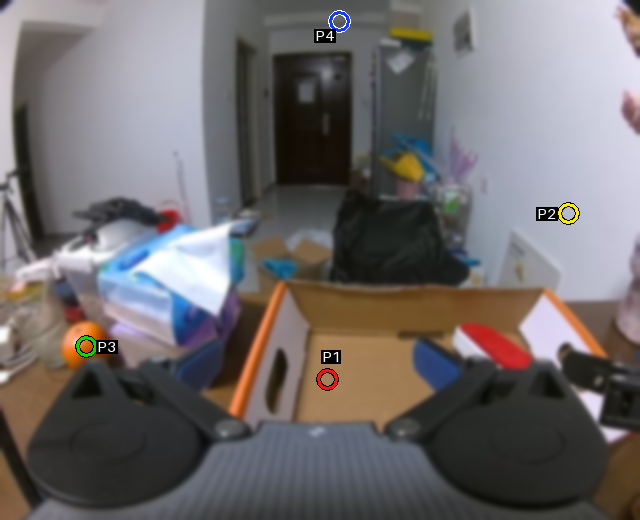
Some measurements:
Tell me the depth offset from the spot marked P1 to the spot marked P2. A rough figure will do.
About 48 cm further away.
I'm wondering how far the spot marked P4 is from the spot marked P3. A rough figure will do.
About 461 cm.
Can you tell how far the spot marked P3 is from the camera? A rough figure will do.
25 cm.
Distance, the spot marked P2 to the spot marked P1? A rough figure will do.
Estimated: 104 cm.
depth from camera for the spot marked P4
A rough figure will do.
315 cm.
